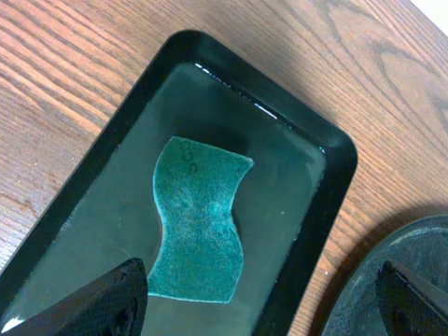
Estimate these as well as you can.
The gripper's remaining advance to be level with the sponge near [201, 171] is 13.0 cm.
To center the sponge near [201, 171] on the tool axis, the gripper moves 4.5 cm to the left and 2.8 cm down.
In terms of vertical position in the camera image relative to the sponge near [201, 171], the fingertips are further down.
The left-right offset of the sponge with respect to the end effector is 4.5 cm to the left.
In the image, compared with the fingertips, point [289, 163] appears higher.
